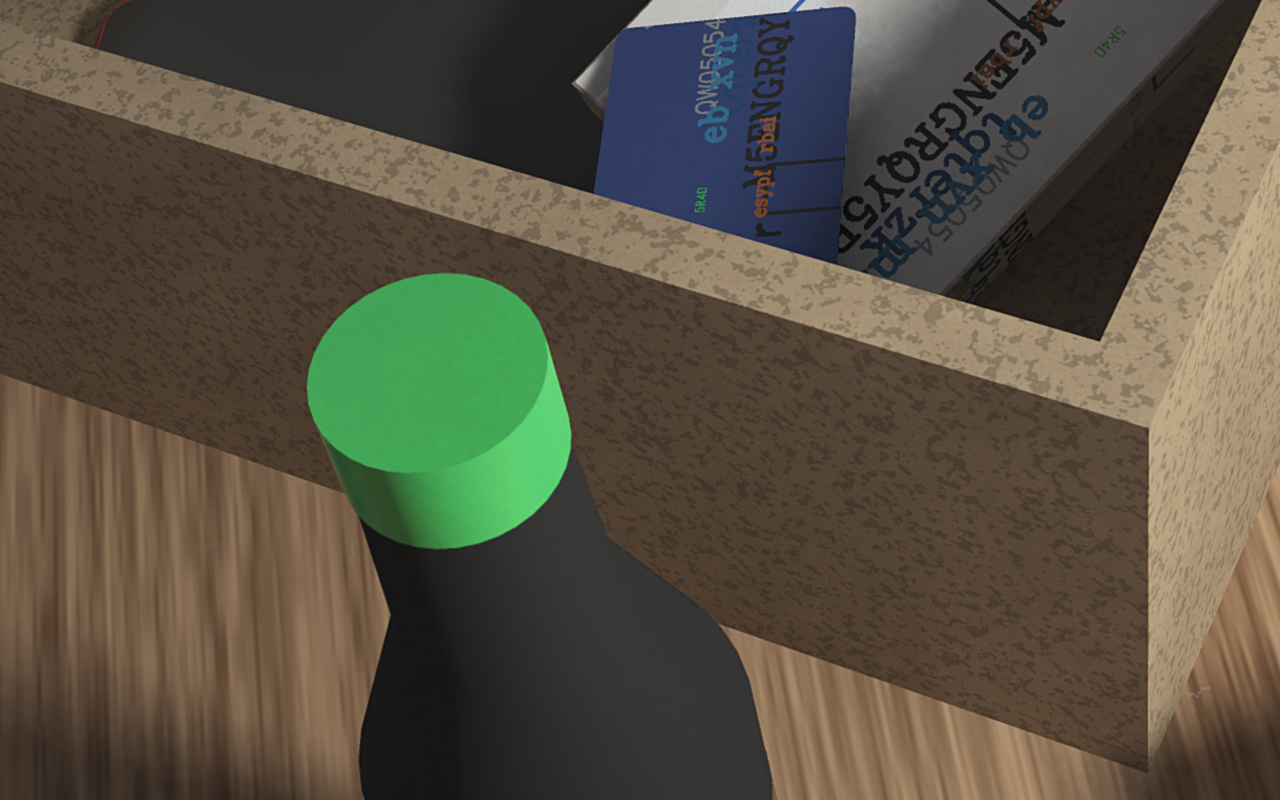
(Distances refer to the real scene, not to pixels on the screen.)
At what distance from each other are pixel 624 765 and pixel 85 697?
240mm

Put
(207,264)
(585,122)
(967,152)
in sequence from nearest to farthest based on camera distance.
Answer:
1. (207,264)
2. (967,152)
3. (585,122)

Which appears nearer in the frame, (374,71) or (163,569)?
(163,569)

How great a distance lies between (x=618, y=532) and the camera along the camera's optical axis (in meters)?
0.573

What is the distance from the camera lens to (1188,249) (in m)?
0.475

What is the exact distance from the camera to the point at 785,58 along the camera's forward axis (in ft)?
1.984

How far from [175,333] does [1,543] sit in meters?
0.071

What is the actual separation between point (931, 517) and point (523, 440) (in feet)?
0.608

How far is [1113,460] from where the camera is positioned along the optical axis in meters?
0.467

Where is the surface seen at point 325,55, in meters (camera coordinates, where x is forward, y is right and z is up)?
(0.681, -0.076, 0.084)

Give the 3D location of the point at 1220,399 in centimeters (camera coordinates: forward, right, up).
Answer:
(50.5, 10.5, 0.0)

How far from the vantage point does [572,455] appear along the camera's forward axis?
1.176 feet

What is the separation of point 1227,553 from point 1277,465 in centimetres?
3.4

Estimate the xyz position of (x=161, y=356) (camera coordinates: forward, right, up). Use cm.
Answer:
(60.5, -10.3, 0.9)

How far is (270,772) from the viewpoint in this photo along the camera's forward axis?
581 millimetres

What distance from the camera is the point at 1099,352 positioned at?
1.525 ft

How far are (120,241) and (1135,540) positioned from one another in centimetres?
21.7

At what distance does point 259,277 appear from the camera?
21.84 inches

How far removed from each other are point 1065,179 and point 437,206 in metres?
0.158

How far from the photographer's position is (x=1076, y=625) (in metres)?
0.517

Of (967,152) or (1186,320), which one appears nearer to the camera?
(1186,320)

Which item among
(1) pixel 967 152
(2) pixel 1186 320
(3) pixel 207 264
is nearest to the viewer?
(2) pixel 1186 320

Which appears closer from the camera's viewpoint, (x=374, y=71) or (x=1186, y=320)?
(x=1186, y=320)
